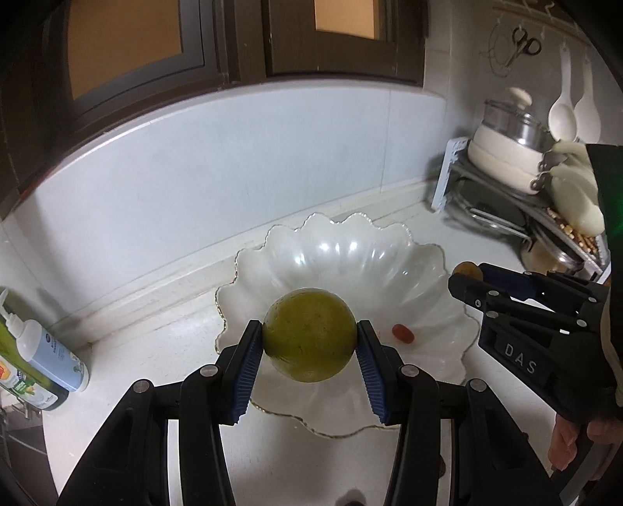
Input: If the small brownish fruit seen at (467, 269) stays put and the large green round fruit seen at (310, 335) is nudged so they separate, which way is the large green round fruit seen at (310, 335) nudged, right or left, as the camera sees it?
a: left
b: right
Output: a
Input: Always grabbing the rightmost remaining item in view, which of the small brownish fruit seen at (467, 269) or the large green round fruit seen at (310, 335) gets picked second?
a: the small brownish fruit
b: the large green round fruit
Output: b
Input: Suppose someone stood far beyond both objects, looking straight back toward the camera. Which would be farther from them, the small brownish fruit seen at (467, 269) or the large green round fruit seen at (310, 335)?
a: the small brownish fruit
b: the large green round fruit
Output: b
